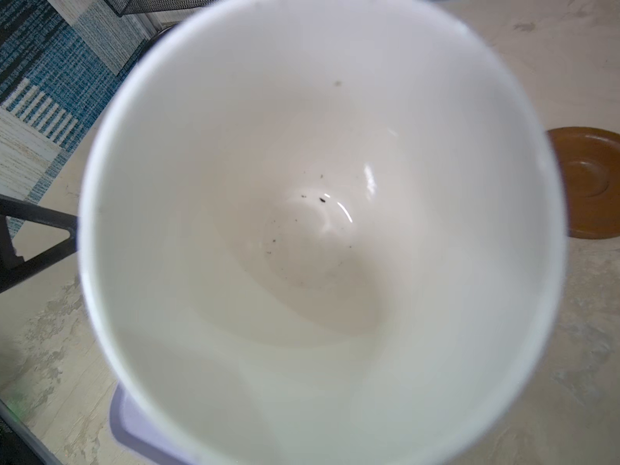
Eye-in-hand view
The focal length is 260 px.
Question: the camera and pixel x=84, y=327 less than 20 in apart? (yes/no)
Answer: yes

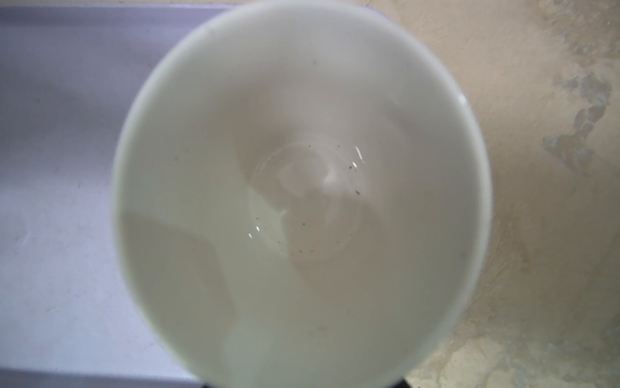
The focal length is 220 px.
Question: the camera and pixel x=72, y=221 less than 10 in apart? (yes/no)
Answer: yes

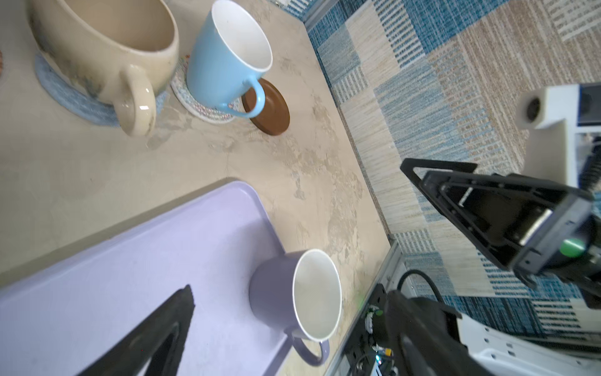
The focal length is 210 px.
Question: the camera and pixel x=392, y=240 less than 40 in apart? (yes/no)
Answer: yes

